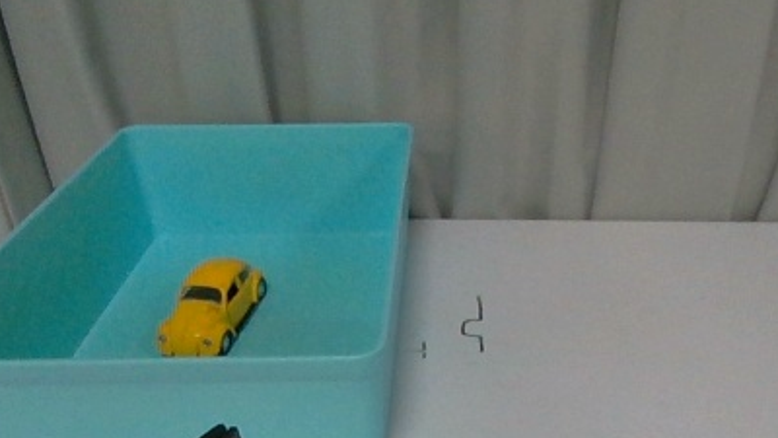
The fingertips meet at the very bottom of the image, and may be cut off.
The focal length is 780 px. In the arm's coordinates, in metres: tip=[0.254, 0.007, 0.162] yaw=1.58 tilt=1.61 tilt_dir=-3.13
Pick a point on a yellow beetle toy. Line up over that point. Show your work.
Yellow beetle toy: at (214, 304)
Where the gripper would land: below the picture
Gap right in the picture ~ -0.173 m
Gap up in the picture ~ 0.354 m
Picture right, in the arm's axes = (cos(yaw), sin(yaw)) = (cos(1.58), sin(1.58)) = (-0.009, 1.000)
Picture up, in the arm's axes = (-sin(yaw), cos(yaw)) = (-1.000, -0.009)
Move = gap right * picture right + gap up * picture up = -0.173 * (-0.009, 1.000) + 0.354 * (-1.000, -0.009) = (-0.352, -0.176) m
New position = tip + move = (0.254, 0.007) + (-0.352, -0.176) = (-0.098, -0.169) m
Length of the move = sqrt((-0.352)**2 + (-0.176)**2) = 0.394 m
Lined up already (within 0.02 m)? 0.394 >= 0.02, so no
